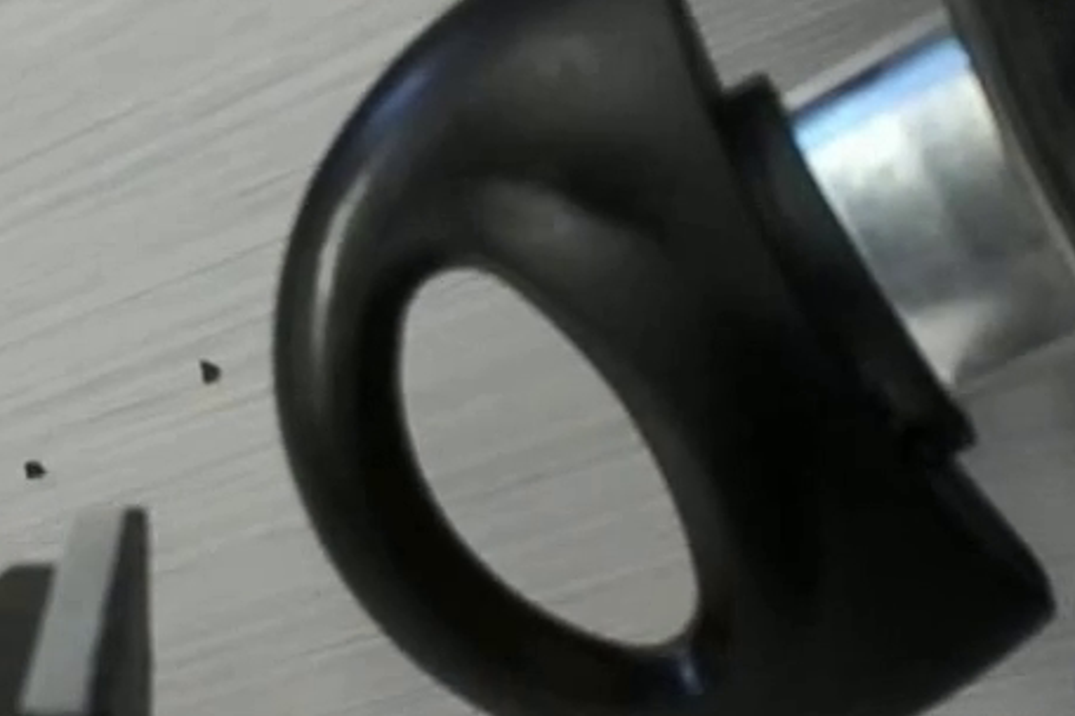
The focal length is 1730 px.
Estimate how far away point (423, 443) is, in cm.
29.1
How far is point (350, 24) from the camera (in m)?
0.267
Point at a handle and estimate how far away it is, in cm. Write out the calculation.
Location: (545, 158)
Edges: (335, 561), (854, 257)
Apparent span = √((854 - 335)² + (561 - 257)²) = 601 px
Physical span ≈ 5.9 cm
Depth = focal length · physical span / apparent span = 1730 · 5.9 / 601 = 17.0 cm
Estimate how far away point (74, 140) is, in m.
0.286
